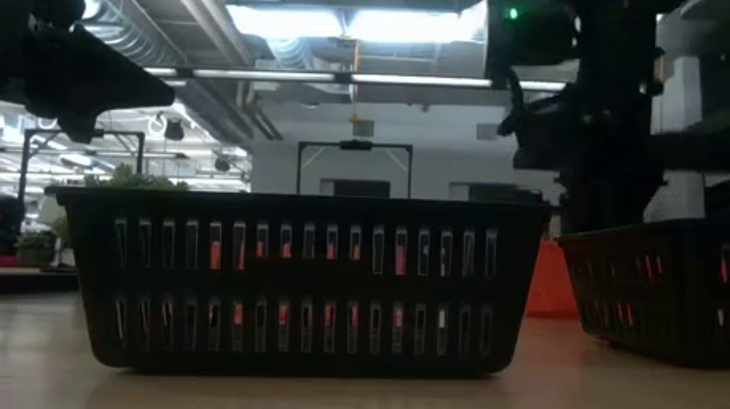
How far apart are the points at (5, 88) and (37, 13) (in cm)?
6.9
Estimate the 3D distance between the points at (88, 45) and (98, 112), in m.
0.06
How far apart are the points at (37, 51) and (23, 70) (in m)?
0.04
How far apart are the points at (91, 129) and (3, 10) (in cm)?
18.1
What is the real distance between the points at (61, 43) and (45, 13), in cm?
6.1
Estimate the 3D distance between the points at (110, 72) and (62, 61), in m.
0.04
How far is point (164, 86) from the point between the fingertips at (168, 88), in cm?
0.7
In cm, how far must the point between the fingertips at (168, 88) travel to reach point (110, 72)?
4.2
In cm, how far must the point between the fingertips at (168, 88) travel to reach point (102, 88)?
4.9
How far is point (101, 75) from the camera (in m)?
0.40
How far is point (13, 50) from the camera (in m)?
0.32
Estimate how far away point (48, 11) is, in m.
0.41
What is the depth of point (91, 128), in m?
0.48
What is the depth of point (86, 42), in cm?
39.1
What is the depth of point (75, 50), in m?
0.39
